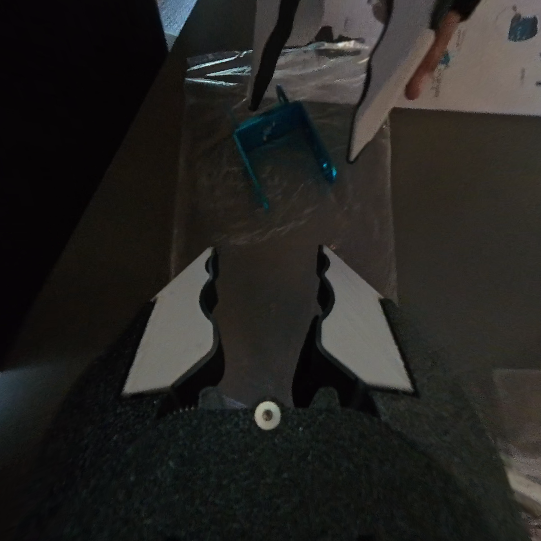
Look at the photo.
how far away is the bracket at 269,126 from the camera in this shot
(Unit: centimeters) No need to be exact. I'd say 18 centimeters.
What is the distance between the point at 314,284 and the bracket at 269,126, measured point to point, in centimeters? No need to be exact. ~13 centimeters
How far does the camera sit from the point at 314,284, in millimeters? The point at 314,284 sits about 174 millimeters away.
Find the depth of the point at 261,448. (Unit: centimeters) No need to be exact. Maybe 5 centimeters.
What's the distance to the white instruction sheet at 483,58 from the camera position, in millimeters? Somewhere near 182 millimeters.
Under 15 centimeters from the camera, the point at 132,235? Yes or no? no
